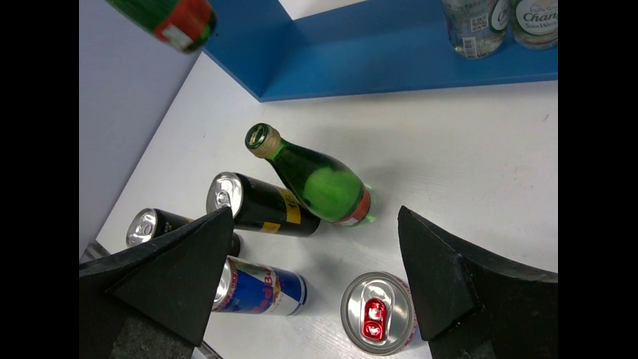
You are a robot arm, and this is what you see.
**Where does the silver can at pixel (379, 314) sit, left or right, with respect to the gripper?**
Right

